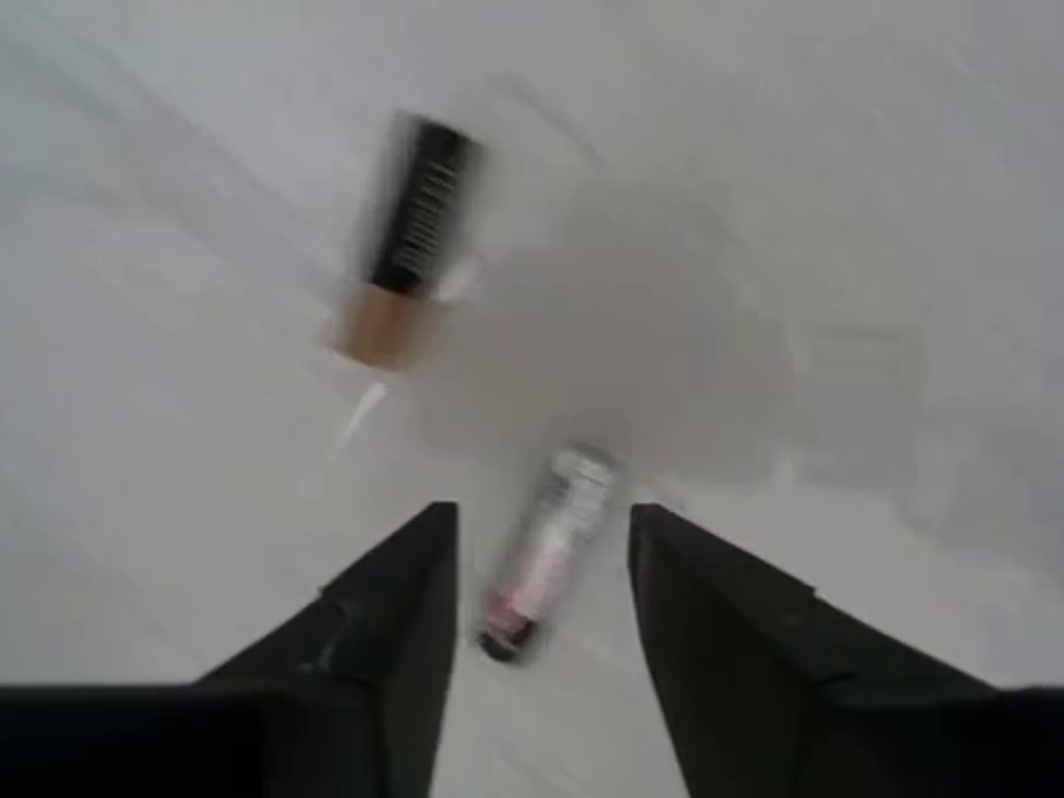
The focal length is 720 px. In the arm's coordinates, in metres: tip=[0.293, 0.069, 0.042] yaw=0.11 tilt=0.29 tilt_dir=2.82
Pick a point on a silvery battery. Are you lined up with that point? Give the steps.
Silvery battery: pixel (566, 519)
Spot straight below the gripper: (586, 442)
Error right in the image: about -0.003 m
Error up in the image: about -0.017 m
Image right, in the arm's axes = (cos(yaw), sin(yaw)) = (cos(0.11), sin(0.11)) = (0.994, 0.110)
Image up, in the arm's axes = (-sin(yaw), cos(yaw)) = (-0.110, 0.994)
Move = error right * image right + error up * image up = -0.003 * (0.994, 0.110) + (-0.017) * (-0.110, 0.994) = (-0.001, -0.017) m
Goal = tip + move = (0.293, 0.069) + (-0.001, -0.017) = (0.292, 0.052) m
Length of the move = sqrt((-0.001)^2 + (-0.017)^2) = 0.017 m
Lined up (within 0.02 m)? 0.017 < 0.02, so yes
